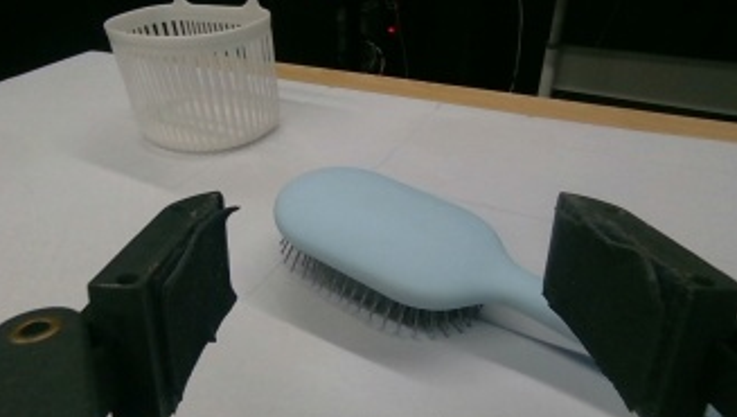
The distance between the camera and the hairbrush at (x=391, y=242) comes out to 21.7 cm.
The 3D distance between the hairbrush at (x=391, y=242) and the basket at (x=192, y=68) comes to 21.2 cm.
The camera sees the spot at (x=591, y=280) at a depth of 8.7 cm.
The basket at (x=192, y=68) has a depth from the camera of 33.8 cm.
